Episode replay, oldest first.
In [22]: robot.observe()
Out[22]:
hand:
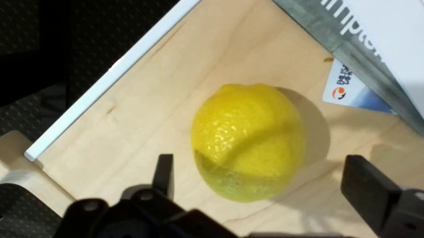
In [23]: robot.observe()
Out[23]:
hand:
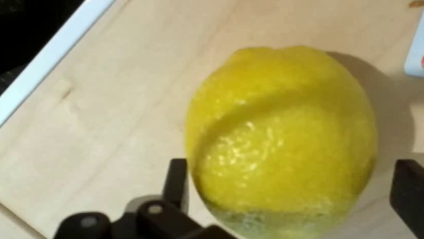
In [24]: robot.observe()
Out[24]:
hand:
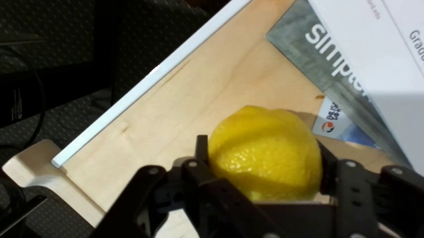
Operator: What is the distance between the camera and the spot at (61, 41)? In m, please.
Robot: ~0.81 m
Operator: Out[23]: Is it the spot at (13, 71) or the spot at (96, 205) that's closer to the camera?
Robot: the spot at (96, 205)
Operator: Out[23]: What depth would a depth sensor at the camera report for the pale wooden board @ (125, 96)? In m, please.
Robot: ~0.17 m
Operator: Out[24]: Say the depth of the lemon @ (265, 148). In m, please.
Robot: ~0.12 m
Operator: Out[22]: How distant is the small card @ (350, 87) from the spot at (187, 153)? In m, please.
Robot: ~0.12 m
